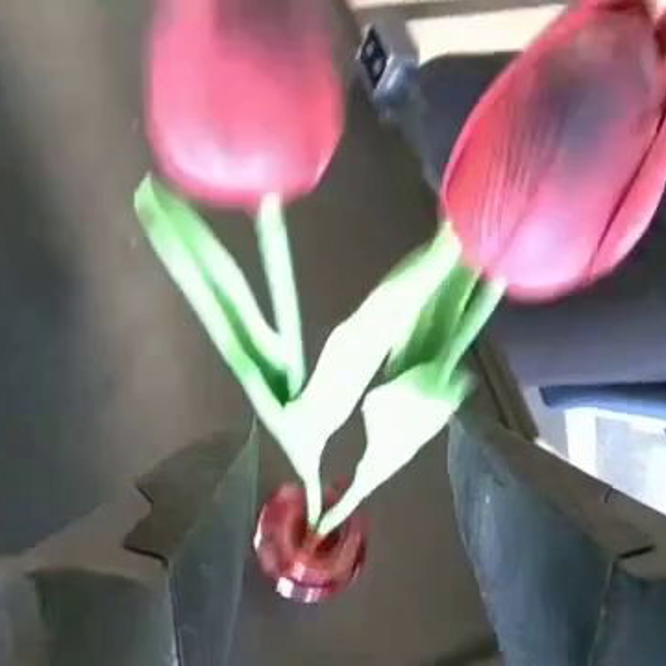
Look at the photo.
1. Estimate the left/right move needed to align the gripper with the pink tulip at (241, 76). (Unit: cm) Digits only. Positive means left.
+2.1
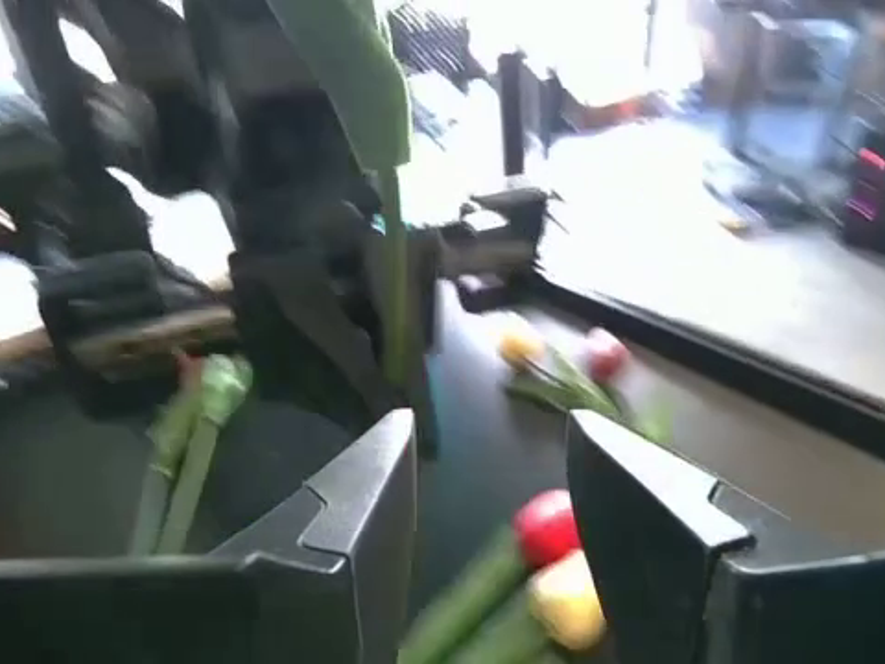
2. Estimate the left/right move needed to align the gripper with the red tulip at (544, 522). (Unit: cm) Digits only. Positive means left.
-4.3
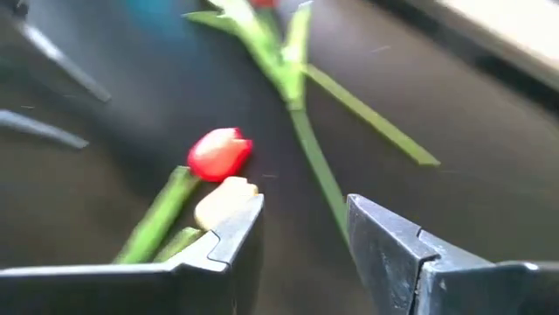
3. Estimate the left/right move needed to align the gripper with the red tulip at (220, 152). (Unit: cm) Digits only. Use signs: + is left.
+6.0
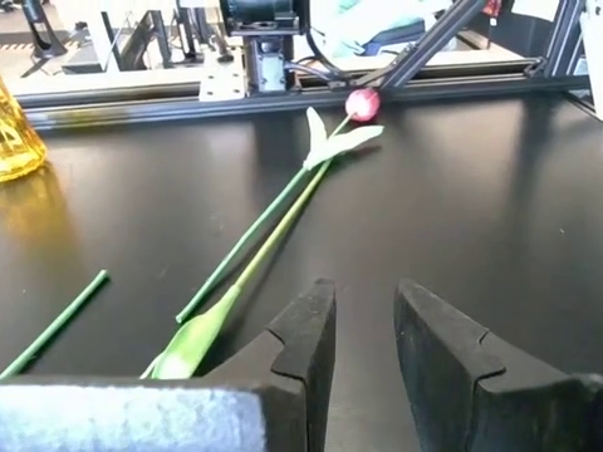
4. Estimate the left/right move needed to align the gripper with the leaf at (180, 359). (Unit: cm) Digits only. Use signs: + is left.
+8.4
